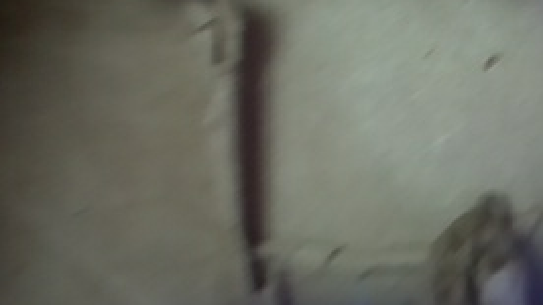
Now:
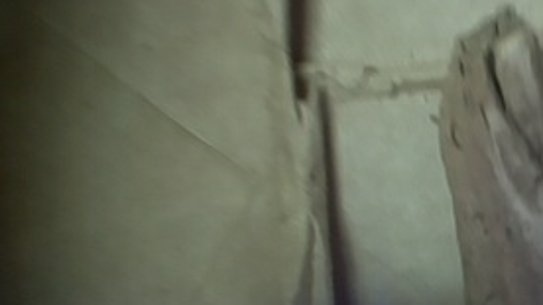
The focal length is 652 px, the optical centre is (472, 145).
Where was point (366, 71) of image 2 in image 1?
[332, 252]
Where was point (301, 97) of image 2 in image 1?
[260, 283]
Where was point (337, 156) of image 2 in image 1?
out of view
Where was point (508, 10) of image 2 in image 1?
[492, 205]
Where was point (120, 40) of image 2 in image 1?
[51, 203]
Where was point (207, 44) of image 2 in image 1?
[149, 214]
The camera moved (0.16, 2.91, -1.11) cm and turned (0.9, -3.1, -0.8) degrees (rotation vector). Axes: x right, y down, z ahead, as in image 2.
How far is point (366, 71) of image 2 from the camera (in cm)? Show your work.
Match in image 1: (332, 252)
Lens distortion: small
Corrected for the turn = (332, 252) rotated by (-0.9, 3.1, 0.8) degrees = (367, 260)
Shift in y = 260 - 71 = 189 px
Pixels from centre = 260 - 145 = 115 px
Depth = (focal length * move down - pixels from centre * move ahead) / shift = (652 * 2.91 - 115 * (-1.11)) / 189 = (1897.32 - (-127.65)) / 189 = 2024.97 / 189 = 10.7 cm
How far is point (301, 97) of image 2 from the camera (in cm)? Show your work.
Match in image 1: (260, 283)
Lens distortion: small
Corrected for the turn = (260, 283) rotated by (-0.9, 3.1, 0.8) degrees = (296, 289)
Shift in y = 289 - 97 = 192 px
Pixels from centre = 289 - 145 = 144 px
Depth = (focal length * move down - pixels from centre * move ahead) / shift = (652 * 2.91 - 144 * (-1.11)) / 192 = (1897.32 - (-159.84)) / 192 = 2057.16 / 192 = 10.7 cm
